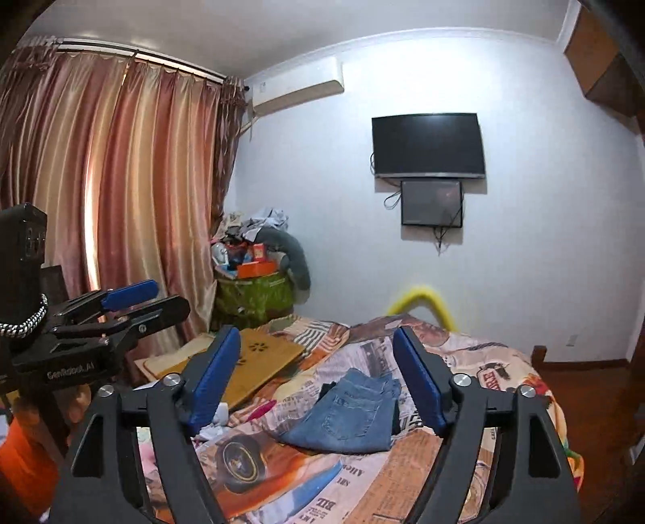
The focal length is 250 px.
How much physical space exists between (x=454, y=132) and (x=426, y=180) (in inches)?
15.28

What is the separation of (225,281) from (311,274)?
2.168 feet

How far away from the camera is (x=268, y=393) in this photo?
73.9cm

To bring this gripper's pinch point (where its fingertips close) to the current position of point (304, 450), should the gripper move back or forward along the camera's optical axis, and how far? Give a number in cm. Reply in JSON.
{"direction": "forward", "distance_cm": 31.4}

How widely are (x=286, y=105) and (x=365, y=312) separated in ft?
6.045

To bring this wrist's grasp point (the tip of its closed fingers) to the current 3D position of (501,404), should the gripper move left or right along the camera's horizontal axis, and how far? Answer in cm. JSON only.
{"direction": "right", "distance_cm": 7.0}

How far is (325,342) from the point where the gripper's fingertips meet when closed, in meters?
1.055

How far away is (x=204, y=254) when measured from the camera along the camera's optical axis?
1.781m

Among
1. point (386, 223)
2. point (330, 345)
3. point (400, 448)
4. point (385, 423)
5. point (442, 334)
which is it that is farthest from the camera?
point (386, 223)

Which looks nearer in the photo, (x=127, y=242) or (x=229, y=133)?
(x=127, y=242)

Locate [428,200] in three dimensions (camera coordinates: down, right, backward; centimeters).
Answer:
(-41.3, 69.1, -137.8)

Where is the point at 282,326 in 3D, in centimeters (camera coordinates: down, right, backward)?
(29.3, -16.4, -122.6)

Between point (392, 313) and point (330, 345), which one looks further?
point (392, 313)

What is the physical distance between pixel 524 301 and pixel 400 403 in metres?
1.309

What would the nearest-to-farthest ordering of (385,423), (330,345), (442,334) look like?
(385,423), (442,334), (330,345)

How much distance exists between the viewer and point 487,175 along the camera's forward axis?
121.0cm

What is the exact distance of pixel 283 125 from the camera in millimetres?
1875

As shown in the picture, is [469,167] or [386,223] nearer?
[469,167]

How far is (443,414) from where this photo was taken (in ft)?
0.230

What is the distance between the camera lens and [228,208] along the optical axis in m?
2.184

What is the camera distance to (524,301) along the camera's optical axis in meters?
1.194

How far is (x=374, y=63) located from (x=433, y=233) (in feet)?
4.534

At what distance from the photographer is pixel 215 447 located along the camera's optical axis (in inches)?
15.98

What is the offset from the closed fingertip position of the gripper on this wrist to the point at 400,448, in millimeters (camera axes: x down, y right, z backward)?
(312, 163, -241)

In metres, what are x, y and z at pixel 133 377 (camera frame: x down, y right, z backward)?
(0.714, -1.186, -1.188)

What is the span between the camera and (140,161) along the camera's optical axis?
1285mm

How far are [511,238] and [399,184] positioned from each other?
832mm
